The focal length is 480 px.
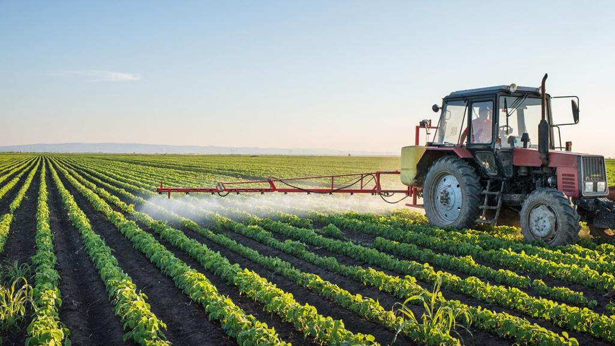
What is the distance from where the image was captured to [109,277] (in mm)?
6543

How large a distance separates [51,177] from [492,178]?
28661 millimetres

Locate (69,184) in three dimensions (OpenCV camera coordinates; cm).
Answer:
(-1229, 57, 2467)

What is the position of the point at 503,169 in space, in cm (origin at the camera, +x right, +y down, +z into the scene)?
(347, -6, 846)

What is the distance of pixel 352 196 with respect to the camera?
62.6ft

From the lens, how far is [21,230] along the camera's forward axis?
35.9 ft

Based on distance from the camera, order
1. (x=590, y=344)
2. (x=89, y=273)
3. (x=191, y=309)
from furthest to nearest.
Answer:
(x=89, y=273) → (x=191, y=309) → (x=590, y=344)

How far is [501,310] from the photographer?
5461 mm

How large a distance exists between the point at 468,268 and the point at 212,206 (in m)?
9.03

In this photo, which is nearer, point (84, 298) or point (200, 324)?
point (200, 324)

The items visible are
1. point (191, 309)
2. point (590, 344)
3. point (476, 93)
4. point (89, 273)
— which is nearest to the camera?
point (590, 344)

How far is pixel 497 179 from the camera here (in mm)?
8625

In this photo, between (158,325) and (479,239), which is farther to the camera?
(479,239)

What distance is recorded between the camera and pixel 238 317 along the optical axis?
16.0 ft

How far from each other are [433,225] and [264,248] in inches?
139

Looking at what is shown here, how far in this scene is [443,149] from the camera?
940cm

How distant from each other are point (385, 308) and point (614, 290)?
2.95 meters

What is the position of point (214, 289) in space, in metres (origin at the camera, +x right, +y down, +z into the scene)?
(-1.15, 1.44, 5.88)

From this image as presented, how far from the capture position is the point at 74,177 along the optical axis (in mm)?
29781

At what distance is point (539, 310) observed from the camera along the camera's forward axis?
5191 mm

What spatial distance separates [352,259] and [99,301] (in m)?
3.83

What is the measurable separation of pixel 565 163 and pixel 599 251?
1535mm

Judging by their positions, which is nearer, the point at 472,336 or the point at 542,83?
the point at 472,336
